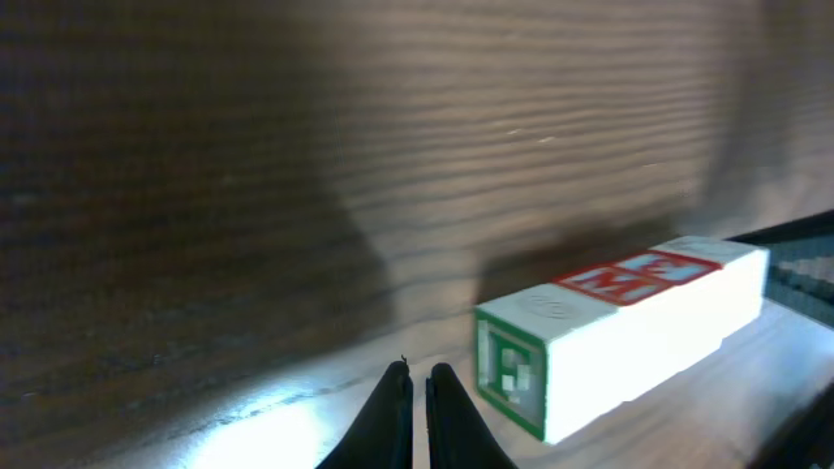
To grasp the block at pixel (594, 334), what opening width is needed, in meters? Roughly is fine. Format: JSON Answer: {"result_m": 0.04}
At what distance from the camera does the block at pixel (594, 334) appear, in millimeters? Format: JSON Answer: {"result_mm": 111}
